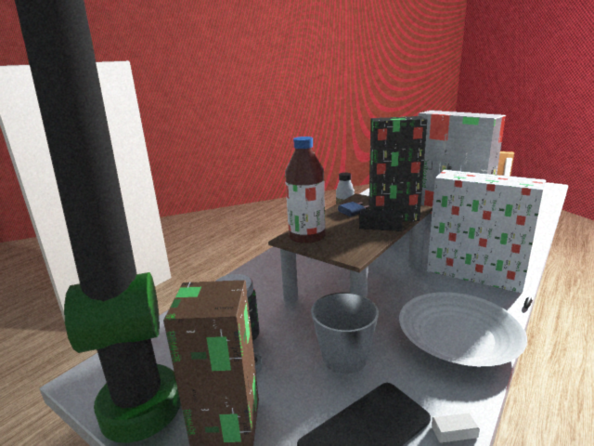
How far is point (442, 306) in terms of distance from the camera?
65.9cm

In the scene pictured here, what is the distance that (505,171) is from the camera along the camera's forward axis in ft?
6.757

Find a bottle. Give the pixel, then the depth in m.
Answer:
[304, 193], 0.618 m

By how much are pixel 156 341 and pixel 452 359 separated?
1.449 ft

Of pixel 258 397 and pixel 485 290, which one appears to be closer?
pixel 258 397

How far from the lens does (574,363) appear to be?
71.43 inches

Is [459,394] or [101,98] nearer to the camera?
[101,98]

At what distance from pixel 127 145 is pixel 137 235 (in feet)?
1.794

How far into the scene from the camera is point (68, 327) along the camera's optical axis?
401mm

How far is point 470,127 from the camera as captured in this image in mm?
875

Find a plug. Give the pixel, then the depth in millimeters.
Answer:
[352,208], 746 millimeters

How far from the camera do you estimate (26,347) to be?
2.113m

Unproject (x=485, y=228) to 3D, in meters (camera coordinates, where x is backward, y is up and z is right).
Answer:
(-0.696, -0.009, 0.331)

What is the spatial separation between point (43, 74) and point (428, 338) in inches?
22.74

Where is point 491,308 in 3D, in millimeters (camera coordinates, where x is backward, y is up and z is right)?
(-634, -135, 310)

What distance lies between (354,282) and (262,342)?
0.169m

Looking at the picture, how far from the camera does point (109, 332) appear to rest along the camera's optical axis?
413mm

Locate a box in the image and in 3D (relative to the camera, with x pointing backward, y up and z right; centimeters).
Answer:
(397,164), at (-67.4, 9.8, 17.1)

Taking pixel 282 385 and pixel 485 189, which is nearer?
pixel 282 385

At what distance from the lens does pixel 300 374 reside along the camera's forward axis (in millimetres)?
547
